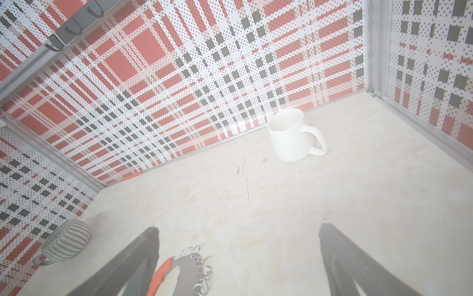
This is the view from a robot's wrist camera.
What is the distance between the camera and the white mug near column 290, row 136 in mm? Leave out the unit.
339
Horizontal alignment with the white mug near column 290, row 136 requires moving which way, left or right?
right
